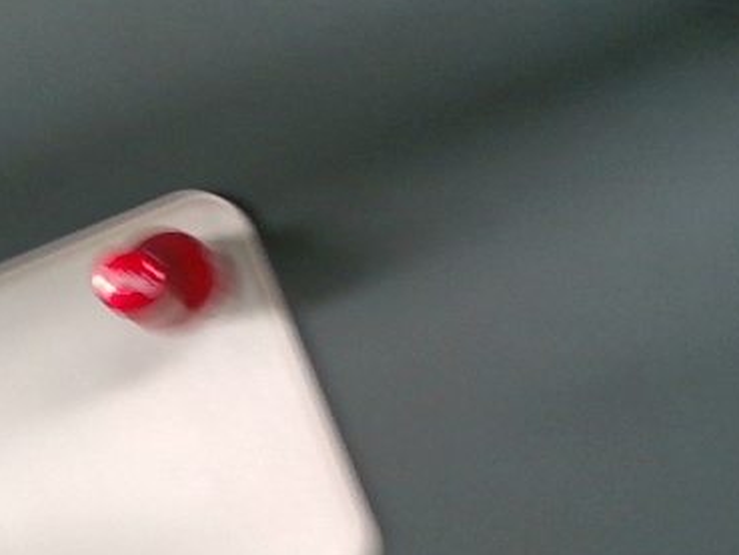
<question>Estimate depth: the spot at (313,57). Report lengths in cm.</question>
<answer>Approx. 49.6 centimeters.</answer>
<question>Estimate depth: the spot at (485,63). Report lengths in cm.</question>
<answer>Approx. 50.9 centimeters.</answer>
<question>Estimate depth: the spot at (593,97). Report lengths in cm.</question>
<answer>Approx. 51.7 centimeters.</answer>
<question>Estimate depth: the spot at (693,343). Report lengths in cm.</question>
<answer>Approx. 52.3 centimeters.</answer>
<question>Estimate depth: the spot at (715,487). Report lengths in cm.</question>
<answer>Approx. 52.3 centimeters.</answer>
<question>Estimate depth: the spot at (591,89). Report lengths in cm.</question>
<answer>Approx. 51.7 centimeters.</answer>
